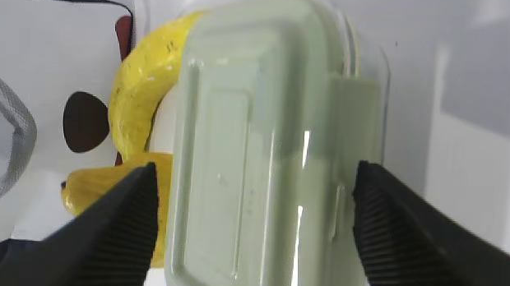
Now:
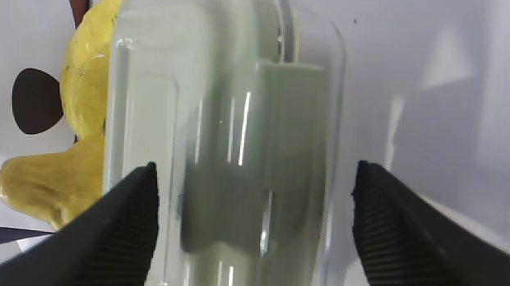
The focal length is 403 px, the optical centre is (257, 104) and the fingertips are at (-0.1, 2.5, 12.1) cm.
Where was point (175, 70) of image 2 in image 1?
[248, 85]
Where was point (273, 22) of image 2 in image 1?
[339, 43]
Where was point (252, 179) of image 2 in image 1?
[321, 174]
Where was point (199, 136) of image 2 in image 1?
[273, 141]
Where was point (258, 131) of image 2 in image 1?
[327, 132]
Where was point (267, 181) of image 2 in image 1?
[334, 176]
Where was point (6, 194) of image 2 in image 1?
[71, 202]
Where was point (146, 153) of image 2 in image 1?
[217, 162]
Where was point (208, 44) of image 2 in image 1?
[283, 61]
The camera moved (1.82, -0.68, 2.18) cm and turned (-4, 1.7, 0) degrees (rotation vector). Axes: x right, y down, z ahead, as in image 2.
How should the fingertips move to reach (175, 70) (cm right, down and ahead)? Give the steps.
Same point in image 1: (248, 85)
Lens distortion: small
Without the rotation = (248, 85) rotated by (4, -1.7, 0) degrees = (236, 57)
Disparity in x = 236 − 175 = 61 px
Pixels from centre = 236 − 257 = -21 px
Depth = (focal length × move right − pixels from centre × move ahead) / disparity = (403 × 1.82 − (-21) × 2.18) / 61 = (733.46 − (-45.78)) / 61 = 779.24 / 61 = 12.8 cm
Right of the camera = (x − centre x) × depth / focal length = (175 − 257) × 12.8 / 403 = -2.6 cm
Down from the camera = (y − centre y) × depth / focal length = (70 − 104) × 12.8 / 403 = -1.1 cm
From the fingertips = (right, down, depth) − fingertips = (-2.6, -1.1, 12.8) − (-0.1, 2.5, 12.1) = (-2.5, -3.6, 0.7) cm
Is that point where the fingertips would close? no
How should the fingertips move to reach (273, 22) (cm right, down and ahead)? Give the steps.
Same point in image 1: (339, 43)
Lens distortion: small
Without the rotation = (339, 43) rotated by (4, -1.7, 0) degrees = (328, 14)
Disparity in x = 328 − 273 = 55 px
Pixels from centre = 328 − 257 = 71 px
Depth = (focal length × move right − pixels from centre × move ahead) / disparity = (403 × 1.82 − 71 × 2.18) / 55 = (733.46 − 154.78) / 55 = 578.68 / 55 = 10.5 cm
Right of the camera = (x − centre x) × depth / focal length = (273 − 257) × 10.5 / 403 = 0.4 cm
Down from the camera = (y − centre y) × depth / focal length = (22 − 104) × 10.5 / 403 = -2.1 cm
From the fingertips = (right, down, depth) − fingertips = (0.4, -2.1, 10.5) − (-0.1, 2.5, 12.1) = (0.5, -4.6, -1.6) cm
Is that point where the fingertips would close? no
